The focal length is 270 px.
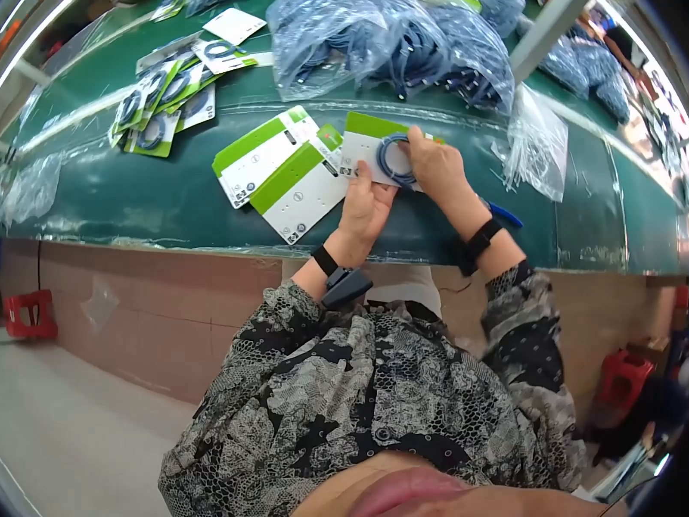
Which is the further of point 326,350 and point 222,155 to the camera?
point 222,155

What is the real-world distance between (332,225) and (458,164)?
221mm

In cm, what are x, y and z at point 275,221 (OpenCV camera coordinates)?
(-11.0, -6.0, 40.9)

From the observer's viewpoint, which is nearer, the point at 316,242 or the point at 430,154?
the point at 430,154

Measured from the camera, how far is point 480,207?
337 millimetres

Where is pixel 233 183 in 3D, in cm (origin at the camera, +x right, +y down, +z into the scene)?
(-18.3, -12.6, 40.1)

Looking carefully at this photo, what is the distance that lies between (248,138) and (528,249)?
0.562m

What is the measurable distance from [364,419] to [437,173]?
317 millimetres

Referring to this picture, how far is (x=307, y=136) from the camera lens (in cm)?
40.2

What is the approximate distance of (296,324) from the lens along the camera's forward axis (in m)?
0.368

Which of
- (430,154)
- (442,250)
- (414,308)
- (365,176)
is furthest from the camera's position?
(414,308)

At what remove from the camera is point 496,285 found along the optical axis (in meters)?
0.330

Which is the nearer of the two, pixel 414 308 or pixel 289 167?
pixel 289 167

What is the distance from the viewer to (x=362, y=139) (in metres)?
0.370

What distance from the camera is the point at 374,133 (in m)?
0.363

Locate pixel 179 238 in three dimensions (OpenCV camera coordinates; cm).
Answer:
(-30.3, -3.7, 42.0)

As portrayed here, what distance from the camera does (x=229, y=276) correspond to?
1.104 metres

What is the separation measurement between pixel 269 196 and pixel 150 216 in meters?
0.266

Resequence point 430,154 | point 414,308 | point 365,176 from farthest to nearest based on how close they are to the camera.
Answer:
point 414,308 > point 365,176 > point 430,154

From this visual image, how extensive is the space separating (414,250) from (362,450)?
32.0 centimetres

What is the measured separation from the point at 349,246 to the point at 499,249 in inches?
8.49

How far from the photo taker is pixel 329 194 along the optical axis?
415 millimetres

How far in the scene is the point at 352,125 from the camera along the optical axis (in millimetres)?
353
